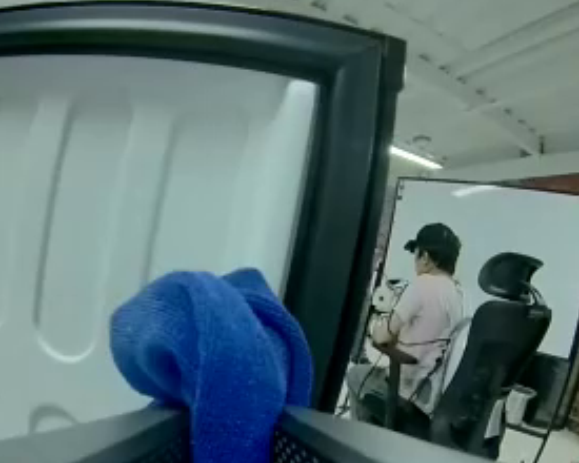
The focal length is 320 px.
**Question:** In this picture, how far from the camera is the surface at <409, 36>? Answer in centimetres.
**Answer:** I'd say 234.1 centimetres.

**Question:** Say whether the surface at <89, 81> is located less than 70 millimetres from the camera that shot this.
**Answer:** no

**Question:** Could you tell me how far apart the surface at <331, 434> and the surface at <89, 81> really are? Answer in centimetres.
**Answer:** 19.2 centimetres

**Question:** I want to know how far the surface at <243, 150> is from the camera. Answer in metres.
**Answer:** 0.151 metres, roughly.

